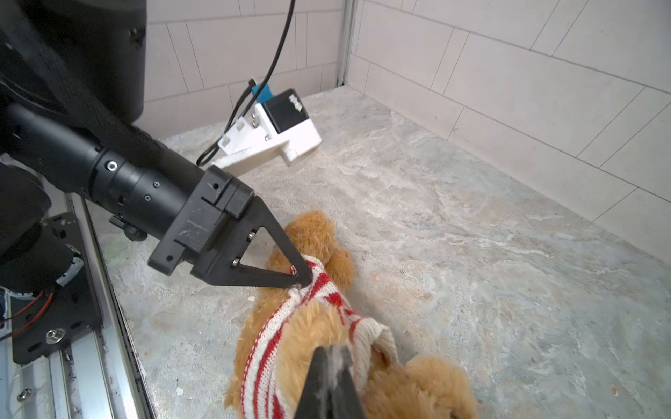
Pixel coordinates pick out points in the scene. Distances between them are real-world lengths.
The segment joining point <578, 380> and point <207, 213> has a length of 43.8 cm.
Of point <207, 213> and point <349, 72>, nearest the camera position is point <207, 213>.
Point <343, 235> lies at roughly 38.4 cm from the camera.
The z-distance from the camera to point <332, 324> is 10.4 cm.
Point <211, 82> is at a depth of 57.3 cm.
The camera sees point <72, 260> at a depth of 30.0 cm.
